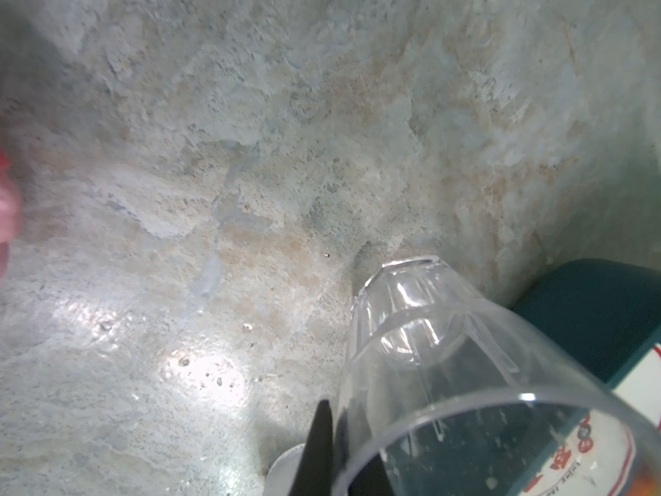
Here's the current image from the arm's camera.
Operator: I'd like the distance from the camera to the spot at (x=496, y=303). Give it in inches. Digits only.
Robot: 7.2
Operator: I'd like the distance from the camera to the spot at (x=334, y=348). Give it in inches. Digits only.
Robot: 6.3
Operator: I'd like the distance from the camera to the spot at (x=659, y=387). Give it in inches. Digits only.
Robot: 7.8
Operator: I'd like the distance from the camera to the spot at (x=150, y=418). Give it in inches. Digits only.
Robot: 5.5
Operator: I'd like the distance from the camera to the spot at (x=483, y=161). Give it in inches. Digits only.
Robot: 6.1
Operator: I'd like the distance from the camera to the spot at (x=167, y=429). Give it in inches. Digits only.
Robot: 5.6
